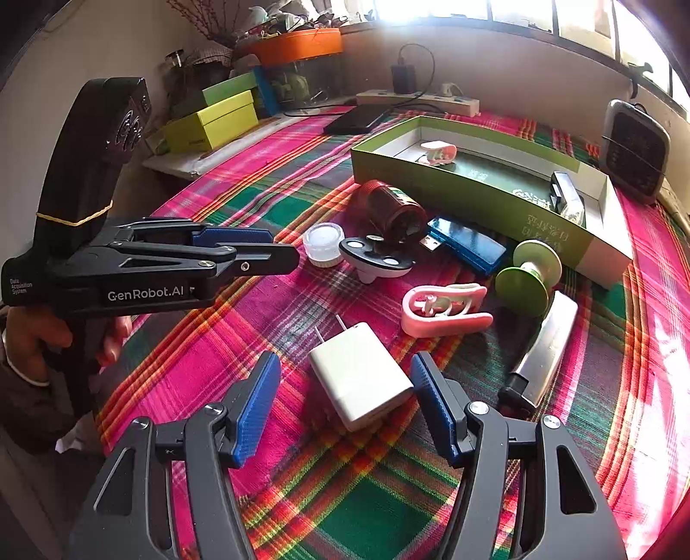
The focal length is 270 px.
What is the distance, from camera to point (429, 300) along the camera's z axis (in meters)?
0.13

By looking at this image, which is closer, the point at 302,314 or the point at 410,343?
the point at 410,343

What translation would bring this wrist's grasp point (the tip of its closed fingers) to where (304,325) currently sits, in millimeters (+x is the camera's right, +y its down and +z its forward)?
(-23, -16, 20)

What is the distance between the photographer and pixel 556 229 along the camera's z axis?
0.425 feet

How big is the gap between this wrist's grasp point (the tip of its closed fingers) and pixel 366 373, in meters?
0.03

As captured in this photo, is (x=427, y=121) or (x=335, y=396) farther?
(x=427, y=121)

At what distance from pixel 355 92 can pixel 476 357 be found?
0.72 meters

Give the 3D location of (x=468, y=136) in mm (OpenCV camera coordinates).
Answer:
(145, -176, 245)

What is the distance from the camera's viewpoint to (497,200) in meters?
0.15

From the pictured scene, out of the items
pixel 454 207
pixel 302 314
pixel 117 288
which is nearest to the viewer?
pixel 117 288

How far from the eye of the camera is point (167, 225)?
0.15 meters

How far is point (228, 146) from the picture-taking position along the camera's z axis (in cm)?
44.0

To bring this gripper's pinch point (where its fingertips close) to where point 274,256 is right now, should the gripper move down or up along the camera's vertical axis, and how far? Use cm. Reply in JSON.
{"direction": "up", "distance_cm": 5.5}

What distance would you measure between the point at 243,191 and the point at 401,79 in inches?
15.75

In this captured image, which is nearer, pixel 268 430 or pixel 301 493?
pixel 301 493

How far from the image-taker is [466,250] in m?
0.15

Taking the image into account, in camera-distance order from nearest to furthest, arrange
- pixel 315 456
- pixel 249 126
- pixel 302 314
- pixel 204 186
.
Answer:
pixel 315 456
pixel 302 314
pixel 204 186
pixel 249 126

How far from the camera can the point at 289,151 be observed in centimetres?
33.3

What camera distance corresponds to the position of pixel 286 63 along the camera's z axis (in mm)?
440

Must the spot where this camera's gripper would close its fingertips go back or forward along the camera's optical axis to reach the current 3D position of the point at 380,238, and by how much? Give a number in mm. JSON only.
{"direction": "forward", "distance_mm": 21}

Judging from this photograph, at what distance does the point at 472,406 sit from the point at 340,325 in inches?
3.37

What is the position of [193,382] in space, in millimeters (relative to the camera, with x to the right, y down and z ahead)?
(-89, 56, 134)

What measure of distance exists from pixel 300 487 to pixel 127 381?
14.7cm

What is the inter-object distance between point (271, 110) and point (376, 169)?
1.751 feet

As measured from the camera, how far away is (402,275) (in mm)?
146

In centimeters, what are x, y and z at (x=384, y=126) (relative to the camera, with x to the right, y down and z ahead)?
(6.3, -24.7, 34.5)

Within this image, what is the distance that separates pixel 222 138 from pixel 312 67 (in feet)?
0.93
